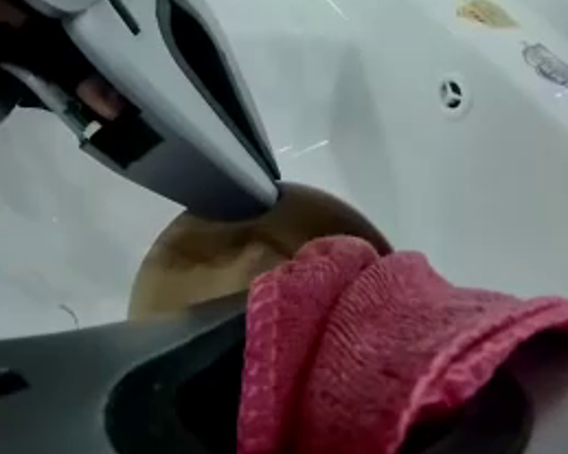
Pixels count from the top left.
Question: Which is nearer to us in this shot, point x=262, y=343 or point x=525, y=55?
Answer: point x=262, y=343

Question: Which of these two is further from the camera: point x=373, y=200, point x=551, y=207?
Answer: point x=373, y=200

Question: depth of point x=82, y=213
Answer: about 9.4 inches

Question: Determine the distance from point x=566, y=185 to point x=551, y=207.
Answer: about 0.5 inches

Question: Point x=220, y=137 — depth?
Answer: about 4.2 inches

